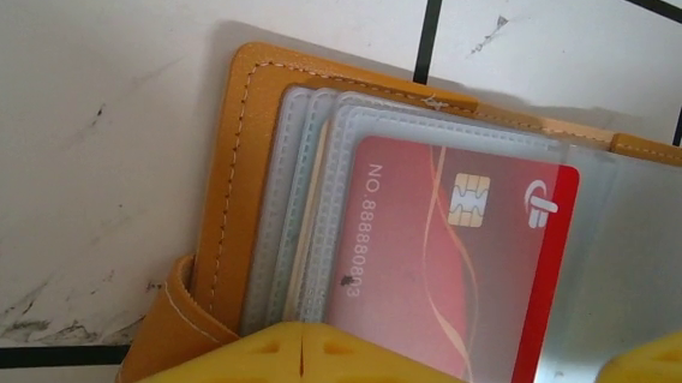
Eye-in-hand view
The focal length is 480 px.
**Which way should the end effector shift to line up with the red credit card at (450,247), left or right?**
Right

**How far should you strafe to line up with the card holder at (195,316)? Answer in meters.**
Left by 0.02 meters

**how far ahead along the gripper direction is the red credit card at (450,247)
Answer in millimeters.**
13 millimeters

